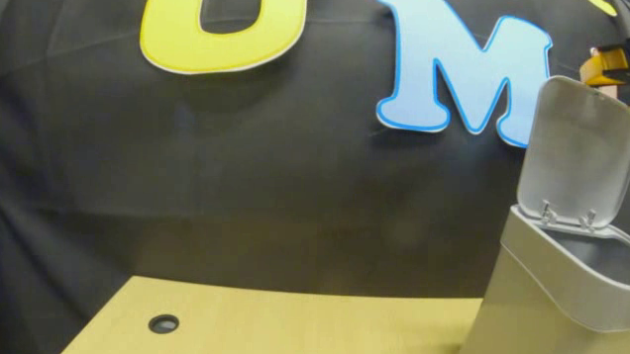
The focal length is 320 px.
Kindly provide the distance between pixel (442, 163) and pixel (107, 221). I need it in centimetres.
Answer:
Approximately 64.8 centimeters
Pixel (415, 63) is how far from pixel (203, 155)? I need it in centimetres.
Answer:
Approximately 39.5 centimeters
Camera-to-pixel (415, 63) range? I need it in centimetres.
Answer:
Approximately 48.5 centimeters
